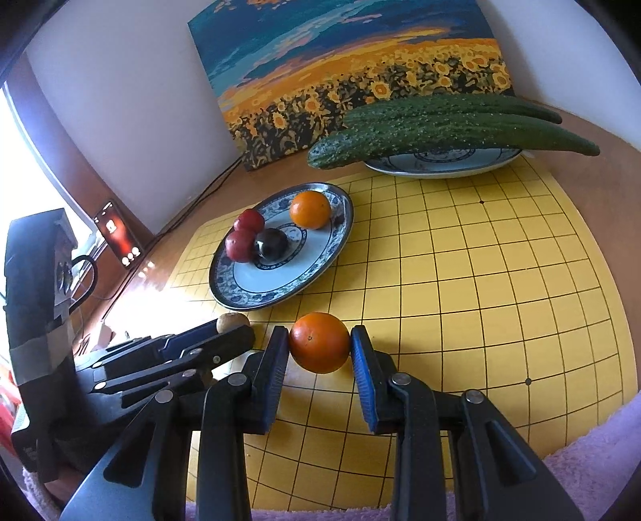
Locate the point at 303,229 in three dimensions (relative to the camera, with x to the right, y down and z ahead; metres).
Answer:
(-0.017, -0.036, 0.220)

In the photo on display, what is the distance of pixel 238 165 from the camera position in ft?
1.573

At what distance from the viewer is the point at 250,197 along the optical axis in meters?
0.346

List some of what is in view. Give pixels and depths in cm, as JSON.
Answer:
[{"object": "plate", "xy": [257, 297], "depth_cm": 18.7}, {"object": "phone", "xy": [117, 239], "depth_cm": 41.2}, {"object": "orange", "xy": [319, 348], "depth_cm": 10.7}]

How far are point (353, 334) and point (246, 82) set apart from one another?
43.4 cm

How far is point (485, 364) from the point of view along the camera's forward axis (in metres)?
0.098

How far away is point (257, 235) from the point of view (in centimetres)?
20.3

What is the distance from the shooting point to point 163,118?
367mm

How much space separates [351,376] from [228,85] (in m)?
0.476

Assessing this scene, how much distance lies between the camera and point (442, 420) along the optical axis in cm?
6.2

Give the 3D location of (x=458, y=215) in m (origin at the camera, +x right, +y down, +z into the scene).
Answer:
(0.102, -0.041, 0.161)

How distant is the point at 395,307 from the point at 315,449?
0.307 feet

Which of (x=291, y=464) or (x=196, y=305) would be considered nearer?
(x=291, y=464)

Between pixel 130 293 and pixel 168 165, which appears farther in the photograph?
pixel 168 165

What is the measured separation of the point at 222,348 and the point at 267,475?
0.082m

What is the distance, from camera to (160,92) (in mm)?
330

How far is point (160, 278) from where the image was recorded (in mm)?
327
